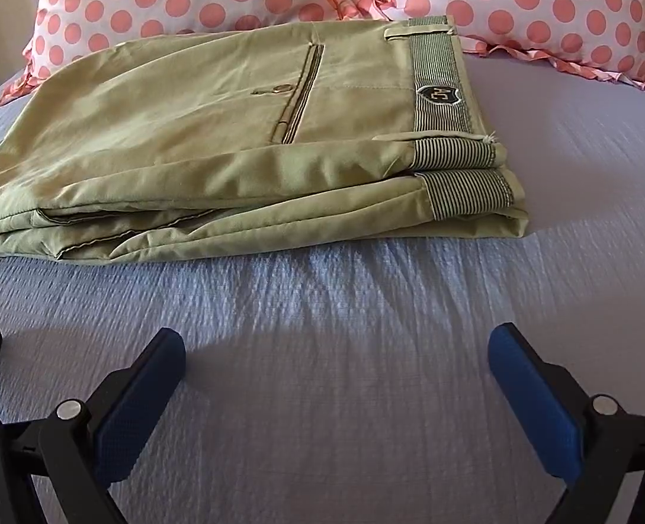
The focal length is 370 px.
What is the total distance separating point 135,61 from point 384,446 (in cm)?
30.7

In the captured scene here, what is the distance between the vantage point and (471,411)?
0.094 m

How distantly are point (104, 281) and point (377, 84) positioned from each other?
170 mm

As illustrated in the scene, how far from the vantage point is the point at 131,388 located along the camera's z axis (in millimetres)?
78

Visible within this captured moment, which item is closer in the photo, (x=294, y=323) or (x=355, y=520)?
(x=355, y=520)

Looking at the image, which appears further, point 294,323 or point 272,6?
point 272,6

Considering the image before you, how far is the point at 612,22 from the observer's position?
230 mm

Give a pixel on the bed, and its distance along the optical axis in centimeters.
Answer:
[635, 256], 12.4 centimeters

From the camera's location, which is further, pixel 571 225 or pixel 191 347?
pixel 571 225

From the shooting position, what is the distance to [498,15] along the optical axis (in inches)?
10.47

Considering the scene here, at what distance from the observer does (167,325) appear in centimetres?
11.9

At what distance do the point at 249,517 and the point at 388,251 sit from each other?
0.101 metres

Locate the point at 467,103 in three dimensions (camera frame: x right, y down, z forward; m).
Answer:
(0.074, -0.080, 0.163)

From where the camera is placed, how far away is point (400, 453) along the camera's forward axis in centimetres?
8.8

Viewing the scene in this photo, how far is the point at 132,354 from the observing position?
0.112 metres

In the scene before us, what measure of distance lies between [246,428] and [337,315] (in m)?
0.046

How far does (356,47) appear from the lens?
22.0 centimetres

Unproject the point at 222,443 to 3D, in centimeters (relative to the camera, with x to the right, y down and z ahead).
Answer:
(-2.9, 5.2, 9.3)
